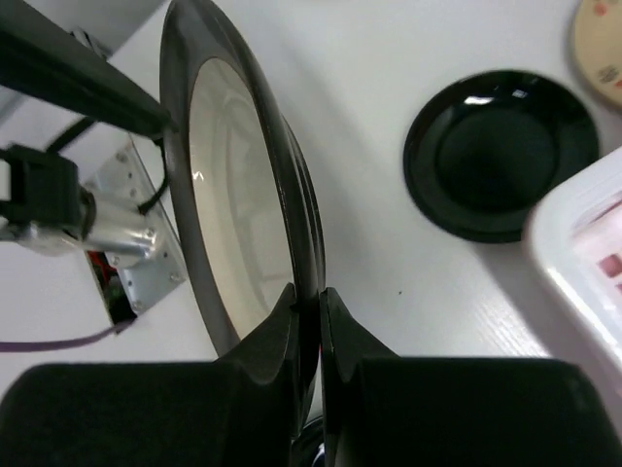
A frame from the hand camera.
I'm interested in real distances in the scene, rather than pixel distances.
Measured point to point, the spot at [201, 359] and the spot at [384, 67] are 36 centimetres apart.
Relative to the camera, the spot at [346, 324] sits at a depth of 10 centimetres.
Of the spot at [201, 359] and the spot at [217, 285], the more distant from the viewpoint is the spot at [201, 359].
